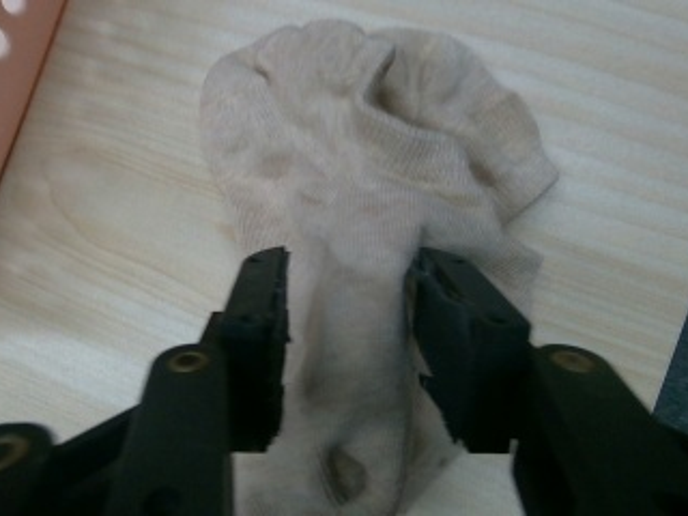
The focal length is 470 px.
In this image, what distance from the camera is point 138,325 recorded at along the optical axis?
15.4 centimetres

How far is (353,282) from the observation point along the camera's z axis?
104 millimetres

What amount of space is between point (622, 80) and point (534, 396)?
0.417 ft

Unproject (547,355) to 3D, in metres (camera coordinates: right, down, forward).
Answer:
(0.031, 0.015, 0.073)

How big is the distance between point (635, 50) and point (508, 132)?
0.157 ft

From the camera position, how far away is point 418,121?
139mm

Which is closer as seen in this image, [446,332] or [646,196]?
[446,332]

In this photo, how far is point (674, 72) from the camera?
0.152m

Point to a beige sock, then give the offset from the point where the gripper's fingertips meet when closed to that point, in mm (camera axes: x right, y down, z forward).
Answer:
[373,162], offset (7, -31, 8)

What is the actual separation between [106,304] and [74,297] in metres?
0.012

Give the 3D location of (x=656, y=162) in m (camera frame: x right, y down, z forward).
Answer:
(0.096, -0.030, 0.151)

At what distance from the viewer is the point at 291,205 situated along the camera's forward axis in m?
0.128

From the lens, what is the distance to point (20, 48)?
0.144m

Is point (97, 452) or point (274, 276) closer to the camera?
point (97, 452)

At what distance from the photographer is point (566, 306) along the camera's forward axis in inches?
5.90

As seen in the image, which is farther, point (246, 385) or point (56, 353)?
point (56, 353)

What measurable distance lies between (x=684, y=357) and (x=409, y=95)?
0.816 m

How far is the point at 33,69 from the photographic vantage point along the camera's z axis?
0.500 feet
